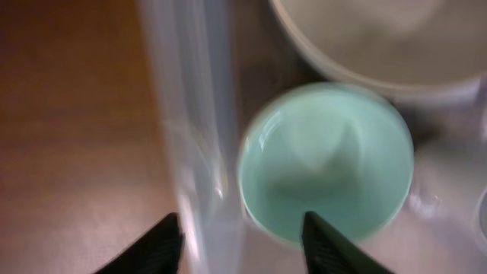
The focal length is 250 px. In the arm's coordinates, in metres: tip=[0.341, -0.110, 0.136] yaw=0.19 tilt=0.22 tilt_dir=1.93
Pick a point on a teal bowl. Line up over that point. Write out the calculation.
Teal bowl: pixel (325, 160)
Going straight down, the gripper lands at: (249, 137)
Offset right in the picture ≈ 0.068 m
Offset up in the picture ≈ -0.014 m
Picture right, in the arm's axes = (cos(yaw), sin(yaw)) = (cos(0.19), sin(0.19)) = (0.982, 0.189)
Picture up, in the arm's axes = (-sin(yaw), cos(yaw)) = (-0.189, 0.982)
Move = offset right · picture right + offset up · picture up = 0.068 · (0.982, 0.189) + (-0.014) · (-0.189, 0.982) = (0.069, -0.001) m
Goal = tip + move = (0.341, -0.110) + (0.069, -0.001) = (0.410, -0.111) m
Distance to move = √(0.069² + (-0.001)²) = 0.069 m
Lined up to begin with (within 0.02 m)? 0.069 ≥ 0.02, so no
